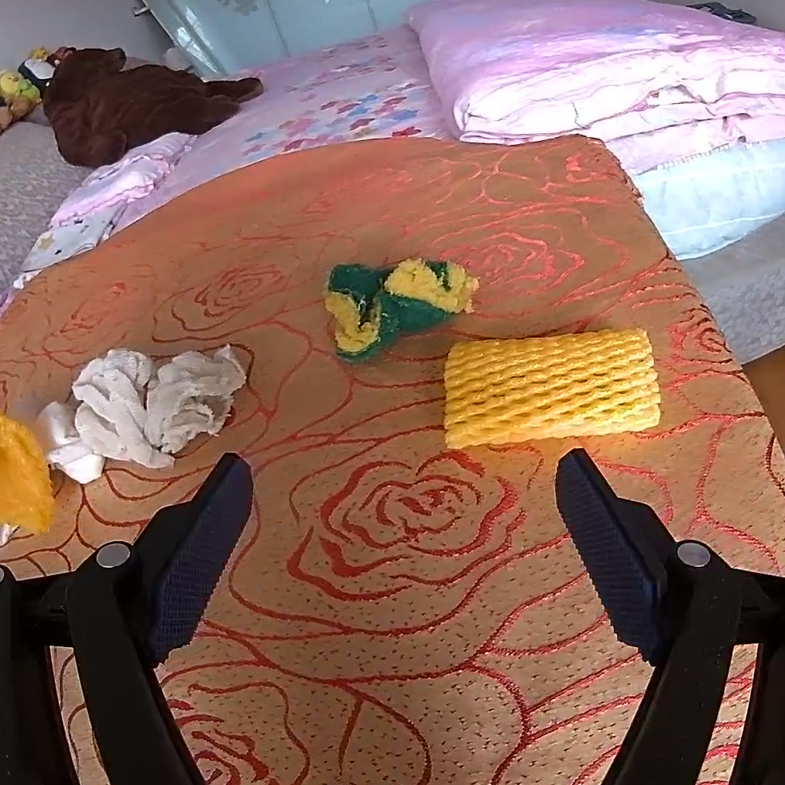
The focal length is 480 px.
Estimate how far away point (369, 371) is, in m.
0.21
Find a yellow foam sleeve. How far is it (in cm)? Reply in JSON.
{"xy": [548, 387], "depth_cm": 16.1}
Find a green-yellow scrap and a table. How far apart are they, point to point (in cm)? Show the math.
Green-yellow scrap: at (393, 302), depth ~ 20.2 cm
Table: at (409, 604), depth ~ 13.6 cm
Difference across the image ~ 10.1 cm
Depth difference = 20.2 - 13.6 = 6.6 cm
Straight-line distance = sqrt(difference across the image**2 + depth difference**2) = sqrt(10.1**2 + 6.6**2) = 12.1 cm
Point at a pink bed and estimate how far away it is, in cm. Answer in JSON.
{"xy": [486, 85], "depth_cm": 59.1}
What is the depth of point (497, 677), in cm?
11.2
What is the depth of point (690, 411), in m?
0.16
